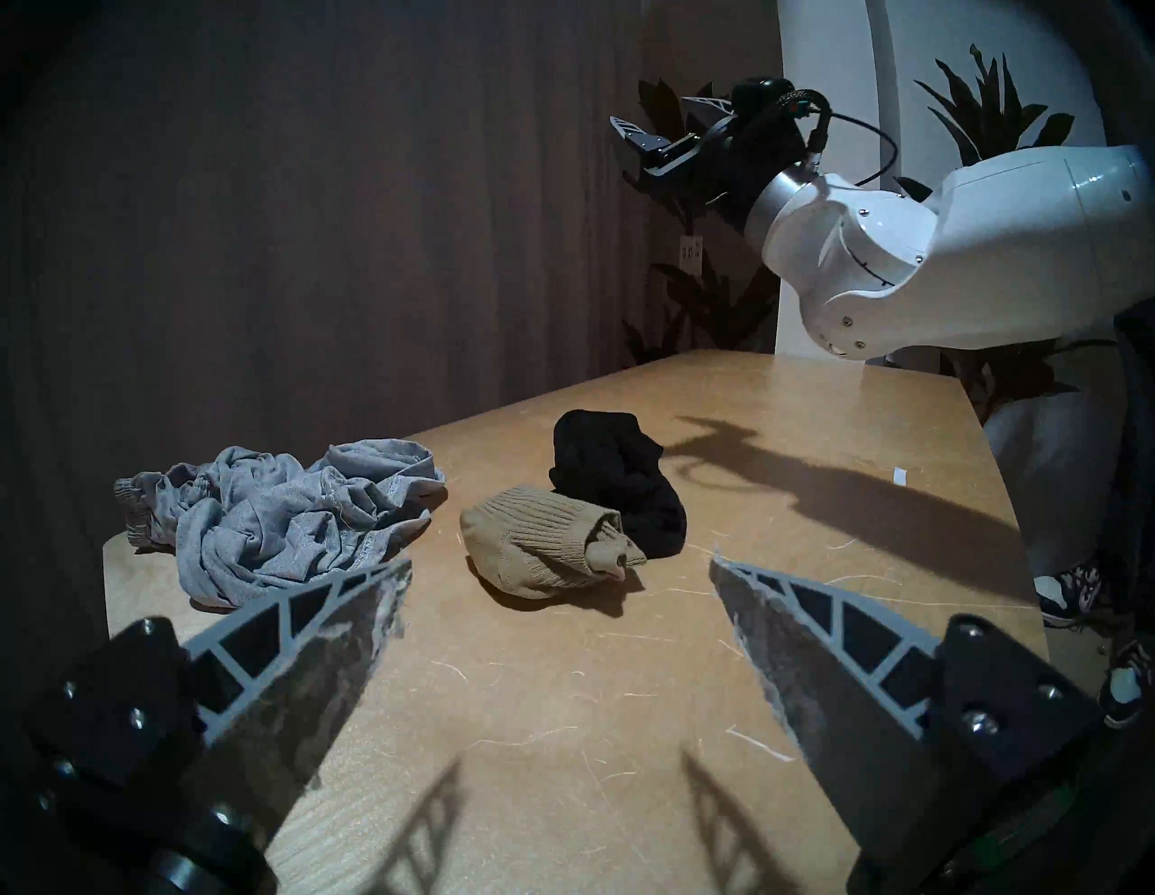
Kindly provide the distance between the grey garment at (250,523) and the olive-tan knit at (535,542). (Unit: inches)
Somewhere around 7.0in.
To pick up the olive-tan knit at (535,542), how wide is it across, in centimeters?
Approximately 6.3cm.
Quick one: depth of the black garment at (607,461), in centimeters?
It's roughly 30.7cm from the lens.
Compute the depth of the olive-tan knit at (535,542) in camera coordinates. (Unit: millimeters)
The camera is 241mm from the olive-tan knit at (535,542).
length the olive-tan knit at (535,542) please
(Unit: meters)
About 0.090m.
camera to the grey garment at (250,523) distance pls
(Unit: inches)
Estimated at 9.9in.
